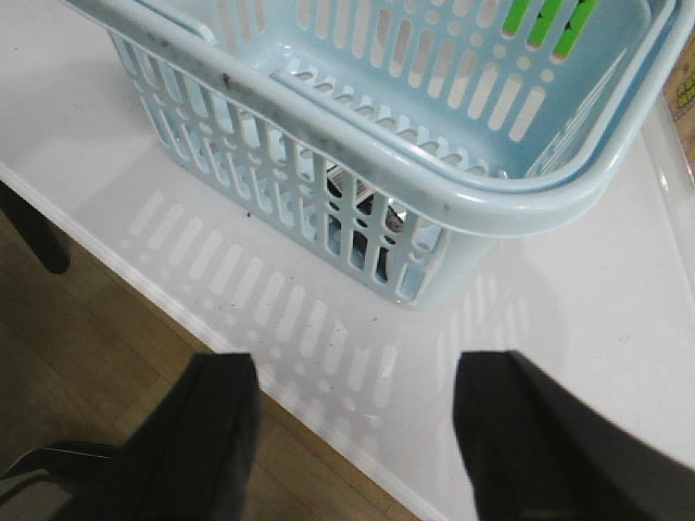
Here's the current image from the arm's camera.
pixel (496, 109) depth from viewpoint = 43.0 centimeters
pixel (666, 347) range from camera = 38.3 centimeters
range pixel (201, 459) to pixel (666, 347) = 39.6 centimeters
